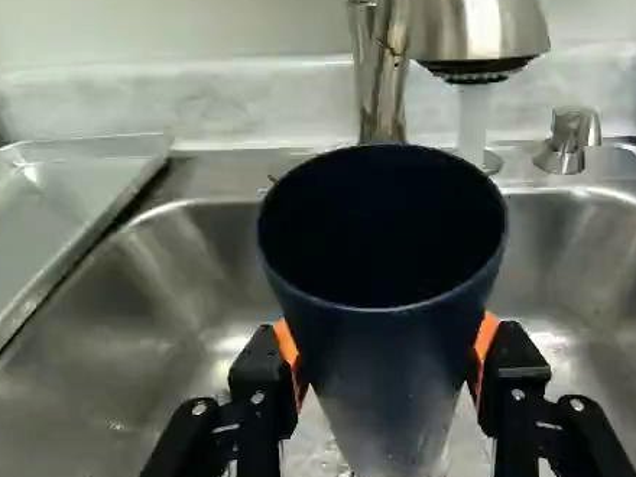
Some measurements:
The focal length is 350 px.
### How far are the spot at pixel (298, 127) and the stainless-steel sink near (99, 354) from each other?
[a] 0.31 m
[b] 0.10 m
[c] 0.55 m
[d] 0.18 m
a

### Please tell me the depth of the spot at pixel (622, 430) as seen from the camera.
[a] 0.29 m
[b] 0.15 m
a

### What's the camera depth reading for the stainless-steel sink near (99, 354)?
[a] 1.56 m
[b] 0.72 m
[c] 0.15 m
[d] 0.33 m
d

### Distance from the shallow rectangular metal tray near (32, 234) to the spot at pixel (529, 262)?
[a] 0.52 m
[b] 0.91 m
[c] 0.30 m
a

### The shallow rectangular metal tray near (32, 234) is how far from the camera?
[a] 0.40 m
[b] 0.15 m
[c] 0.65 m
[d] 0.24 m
a

